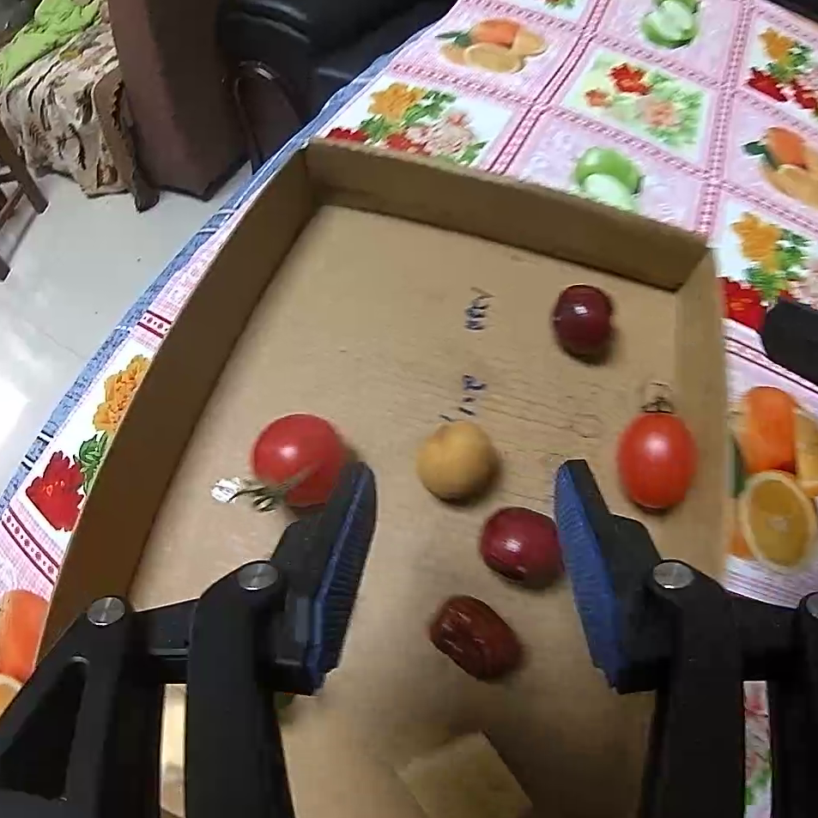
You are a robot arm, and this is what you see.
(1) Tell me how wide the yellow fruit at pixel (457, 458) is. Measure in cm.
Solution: Around 2.9 cm.
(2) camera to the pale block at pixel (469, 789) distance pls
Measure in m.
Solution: Around 0.114 m.
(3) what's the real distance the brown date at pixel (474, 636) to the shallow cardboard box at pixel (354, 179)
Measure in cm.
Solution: Around 20.6 cm.
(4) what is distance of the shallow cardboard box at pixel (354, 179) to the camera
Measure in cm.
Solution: Around 24.7 cm.
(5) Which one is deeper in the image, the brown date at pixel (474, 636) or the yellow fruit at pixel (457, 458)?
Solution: The yellow fruit.
